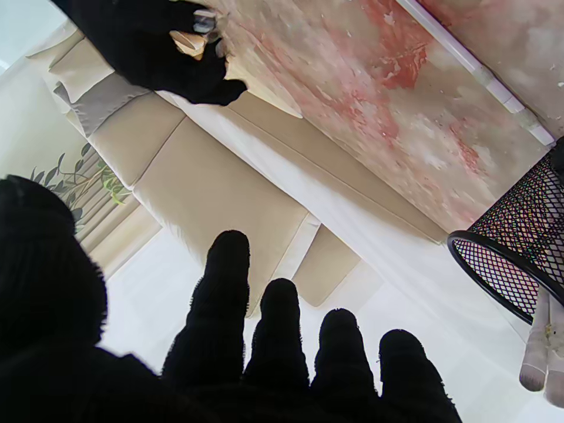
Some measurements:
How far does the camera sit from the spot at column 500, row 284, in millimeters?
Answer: 233 mm
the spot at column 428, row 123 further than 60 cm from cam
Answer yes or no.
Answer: No
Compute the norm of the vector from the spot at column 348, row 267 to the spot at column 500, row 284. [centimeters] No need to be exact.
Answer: 33 cm
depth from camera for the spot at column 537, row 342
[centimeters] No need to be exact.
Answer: 16 cm
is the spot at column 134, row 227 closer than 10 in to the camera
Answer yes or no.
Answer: No
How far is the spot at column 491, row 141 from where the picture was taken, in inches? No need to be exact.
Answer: 11 in
